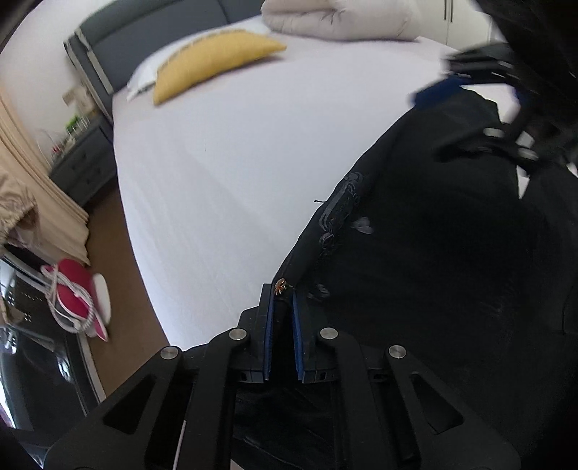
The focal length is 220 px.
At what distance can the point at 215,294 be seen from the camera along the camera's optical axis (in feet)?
0.957

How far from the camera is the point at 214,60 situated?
55.3 centimetres

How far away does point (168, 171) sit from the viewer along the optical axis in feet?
1.443

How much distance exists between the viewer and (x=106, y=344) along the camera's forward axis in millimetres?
774

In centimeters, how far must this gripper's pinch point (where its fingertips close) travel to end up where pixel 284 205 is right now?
23.2

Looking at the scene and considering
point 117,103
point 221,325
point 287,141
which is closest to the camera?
point 221,325

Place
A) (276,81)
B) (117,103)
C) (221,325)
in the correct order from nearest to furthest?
(221,325)
(276,81)
(117,103)

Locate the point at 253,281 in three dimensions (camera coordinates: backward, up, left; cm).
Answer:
(-29.5, -6.2, 3.8)

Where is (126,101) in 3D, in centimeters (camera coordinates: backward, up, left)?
(-80.3, 69.1, 79.9)

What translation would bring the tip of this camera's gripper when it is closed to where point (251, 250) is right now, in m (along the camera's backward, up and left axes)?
(-0.187, 0.012, 0.042)

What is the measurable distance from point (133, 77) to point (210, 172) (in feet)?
3.934

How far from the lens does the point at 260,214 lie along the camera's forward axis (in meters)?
0.346

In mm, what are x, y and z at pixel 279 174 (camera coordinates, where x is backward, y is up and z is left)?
(-382, 105, 3)

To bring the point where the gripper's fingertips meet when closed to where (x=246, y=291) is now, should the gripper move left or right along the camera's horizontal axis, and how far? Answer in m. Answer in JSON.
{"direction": "left", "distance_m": 0.046}

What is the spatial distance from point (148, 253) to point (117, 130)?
688 mm

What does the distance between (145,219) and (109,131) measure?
1148 millimetres

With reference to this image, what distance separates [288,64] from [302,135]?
48.1 cm

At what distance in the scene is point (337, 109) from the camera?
0.472 m

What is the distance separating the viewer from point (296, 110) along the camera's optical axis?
0.483m

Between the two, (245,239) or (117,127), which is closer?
(245,239)

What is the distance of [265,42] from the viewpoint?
581 mm

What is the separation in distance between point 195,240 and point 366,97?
550mm

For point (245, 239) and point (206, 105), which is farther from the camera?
point (206, 105)

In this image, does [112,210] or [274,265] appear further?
[112,210]

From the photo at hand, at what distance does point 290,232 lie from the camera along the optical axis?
12.72 inches

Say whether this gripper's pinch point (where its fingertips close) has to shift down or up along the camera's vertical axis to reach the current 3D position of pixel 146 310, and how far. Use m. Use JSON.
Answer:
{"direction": "down", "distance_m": 0.308}

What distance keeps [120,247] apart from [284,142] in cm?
110.9
